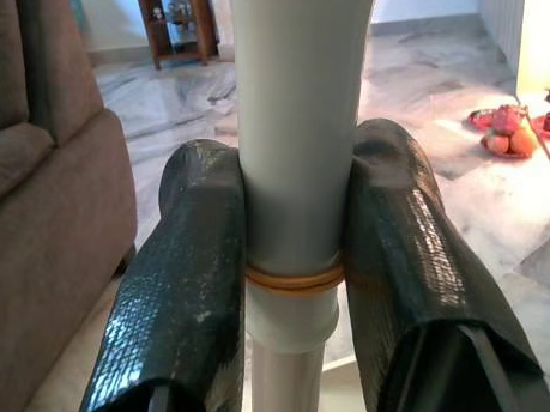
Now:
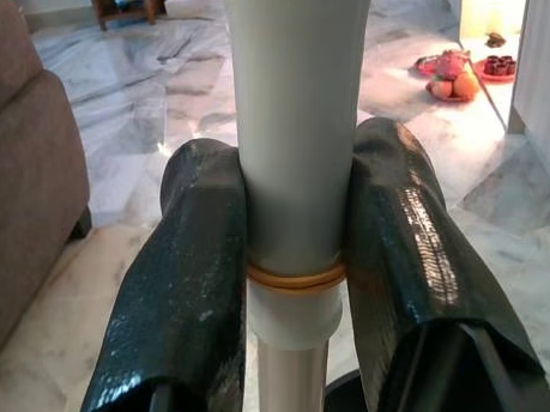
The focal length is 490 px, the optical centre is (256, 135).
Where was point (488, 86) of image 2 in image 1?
[548, 144]
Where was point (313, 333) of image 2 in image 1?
on the gripper
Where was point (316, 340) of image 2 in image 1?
on the gripper
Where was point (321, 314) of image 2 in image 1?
on the gripper
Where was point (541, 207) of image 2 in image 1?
out of view
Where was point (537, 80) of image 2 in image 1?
out of view
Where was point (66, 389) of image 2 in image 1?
out of view
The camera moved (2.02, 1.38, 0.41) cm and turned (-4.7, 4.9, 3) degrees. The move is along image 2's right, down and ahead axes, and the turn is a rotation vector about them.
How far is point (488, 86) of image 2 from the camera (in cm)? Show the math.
Match in image 1: (548, 144)
Lens distortion: small
Corrected for the turn = (548, 144) rotated by (4.7, -4.9, -3) degrees = (494, 91)
Parallax in x = 494 - 488 = 6 px, too small to triangulate
Estimated depth ≈ 152.6 cm
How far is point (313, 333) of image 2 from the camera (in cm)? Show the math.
Match in image 1: it moves with the camera, so can't triangulate
Estimated depth ≈ 10.6 cm
